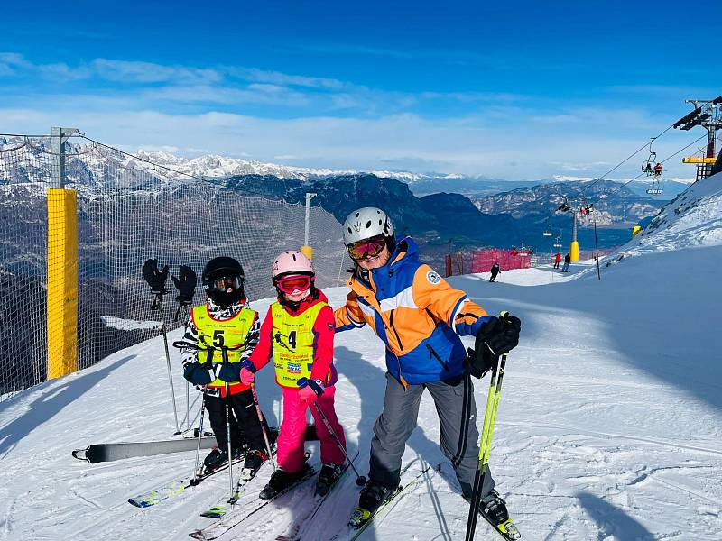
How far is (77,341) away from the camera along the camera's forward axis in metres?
7.63

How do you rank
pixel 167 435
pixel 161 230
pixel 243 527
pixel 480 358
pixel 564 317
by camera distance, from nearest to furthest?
pixel 480 358 → pixel 243 527 → pixel 167 435 → pixel 564 317 → pixel 161 230

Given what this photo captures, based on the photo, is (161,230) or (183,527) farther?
(161,230)

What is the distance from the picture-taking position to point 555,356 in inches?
279

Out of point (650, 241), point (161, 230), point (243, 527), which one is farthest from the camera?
point (650, 241)

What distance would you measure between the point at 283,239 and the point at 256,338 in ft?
38.3

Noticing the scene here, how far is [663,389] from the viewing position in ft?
18.3

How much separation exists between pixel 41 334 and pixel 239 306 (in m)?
6.14

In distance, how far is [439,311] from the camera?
285cm

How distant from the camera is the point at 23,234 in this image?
26.7ft

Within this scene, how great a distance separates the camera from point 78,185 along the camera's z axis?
7617 millimetres

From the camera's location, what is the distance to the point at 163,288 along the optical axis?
4.35 m

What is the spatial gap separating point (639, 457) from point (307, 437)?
2668 mm

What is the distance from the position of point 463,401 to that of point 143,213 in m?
10.7

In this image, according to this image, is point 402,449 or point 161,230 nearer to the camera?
point 402,449

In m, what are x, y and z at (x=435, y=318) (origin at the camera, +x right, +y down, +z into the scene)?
(0.44, 0.29, 2.96)

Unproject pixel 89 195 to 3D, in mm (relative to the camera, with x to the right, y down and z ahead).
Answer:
(-4601, -1279, 8484)

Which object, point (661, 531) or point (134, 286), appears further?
point (134, 286)

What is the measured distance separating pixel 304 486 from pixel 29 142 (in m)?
6.21

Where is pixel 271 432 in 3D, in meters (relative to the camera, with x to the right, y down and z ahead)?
(-0.79, 1.42, 4.40)

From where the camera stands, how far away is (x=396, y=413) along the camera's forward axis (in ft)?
10.2

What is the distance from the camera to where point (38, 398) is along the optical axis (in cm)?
640

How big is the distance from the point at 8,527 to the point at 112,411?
222cm
